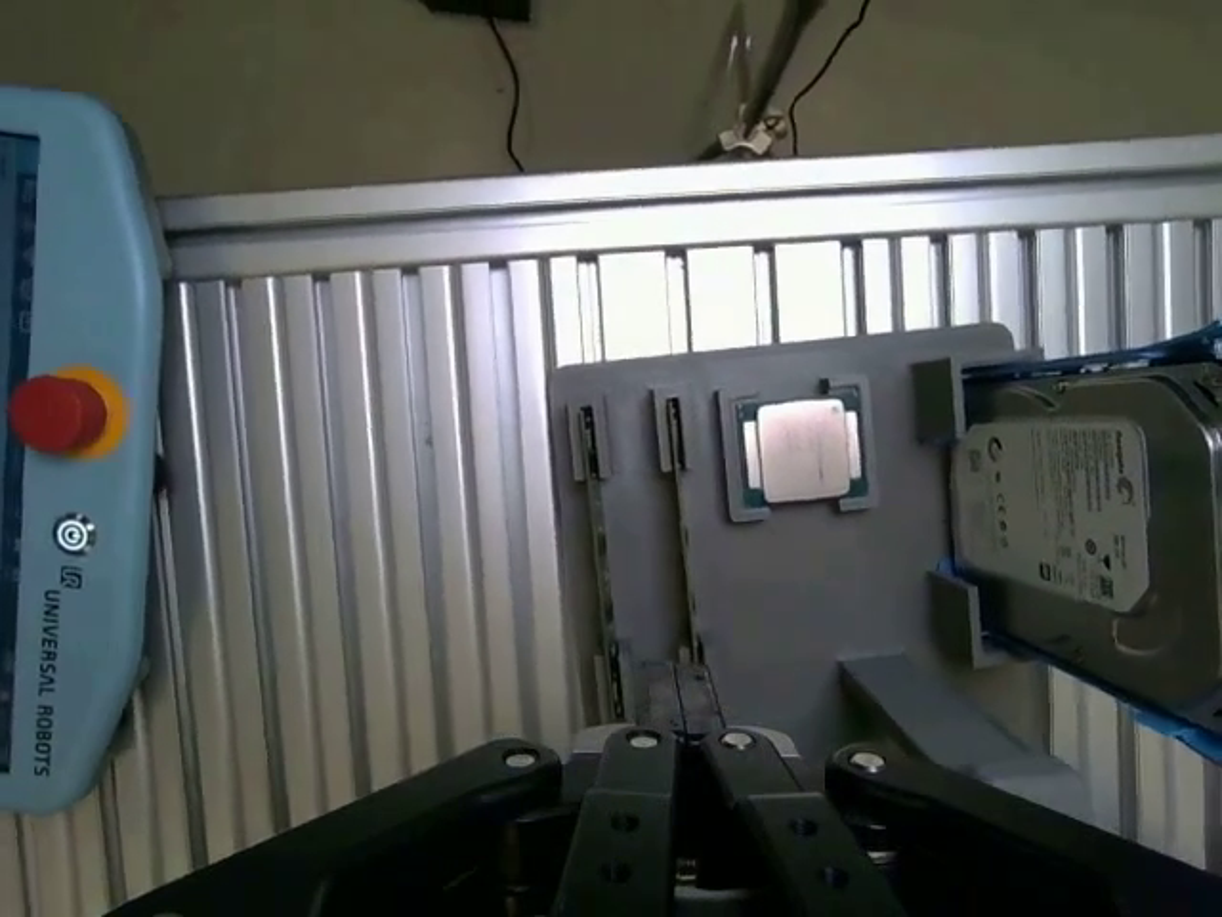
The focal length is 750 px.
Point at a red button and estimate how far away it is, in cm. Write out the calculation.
Pixel: (58, 415)
Edge pixels: (51, 453), (62, 378)
Span in the image = sqrt((62 - 51)^2 + (453 - 378)^2) = 76 px
Real span: about 2.9 cm
Depth = focal length * real span / span in the image = 750 * 2.9 / 76 = 28.6 cm
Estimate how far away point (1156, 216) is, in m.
0.338
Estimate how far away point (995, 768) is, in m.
0.210
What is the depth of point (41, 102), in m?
0.291
